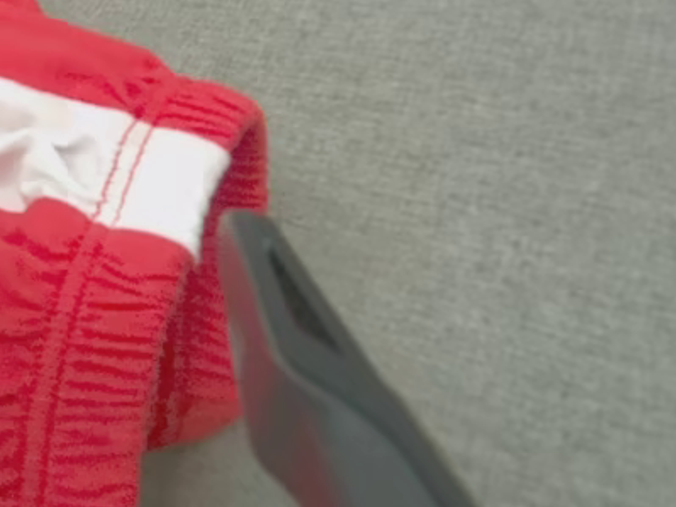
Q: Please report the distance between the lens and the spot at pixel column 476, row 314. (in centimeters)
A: 17.8
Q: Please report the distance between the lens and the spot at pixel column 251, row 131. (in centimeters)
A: 16.0
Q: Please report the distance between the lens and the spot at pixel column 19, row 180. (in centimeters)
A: 14.2
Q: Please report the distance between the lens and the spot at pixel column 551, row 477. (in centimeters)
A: 16.4
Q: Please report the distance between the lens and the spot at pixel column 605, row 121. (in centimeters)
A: 20.0
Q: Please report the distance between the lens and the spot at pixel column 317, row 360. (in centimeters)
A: 8.6
